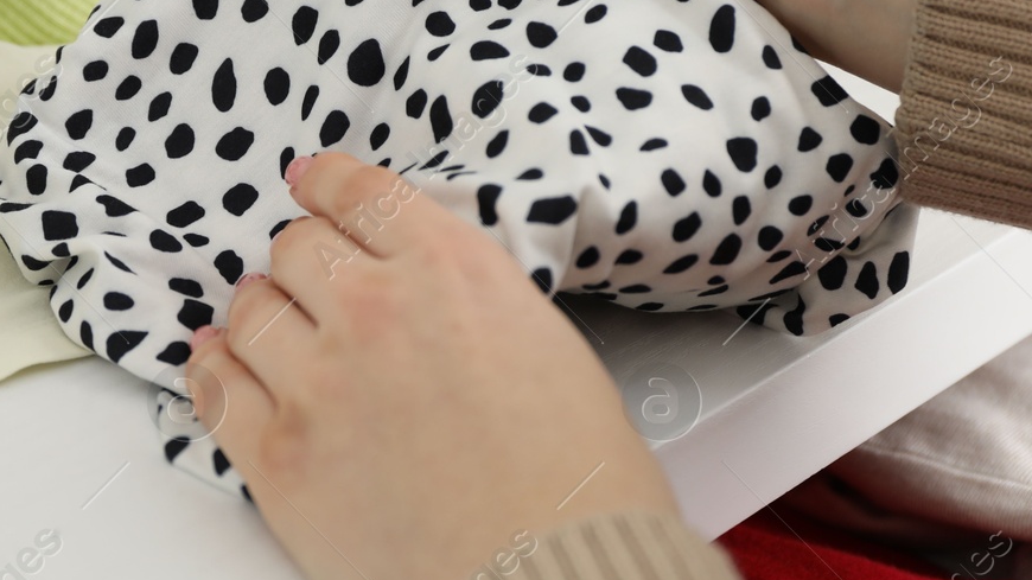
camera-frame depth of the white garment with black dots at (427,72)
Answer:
about 0.506 meters
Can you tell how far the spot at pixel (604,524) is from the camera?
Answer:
about 0.418 meters
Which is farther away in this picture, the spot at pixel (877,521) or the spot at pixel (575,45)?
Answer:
the spot at pixel (877,521)
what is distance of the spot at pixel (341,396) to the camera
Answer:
about 0.455 meters
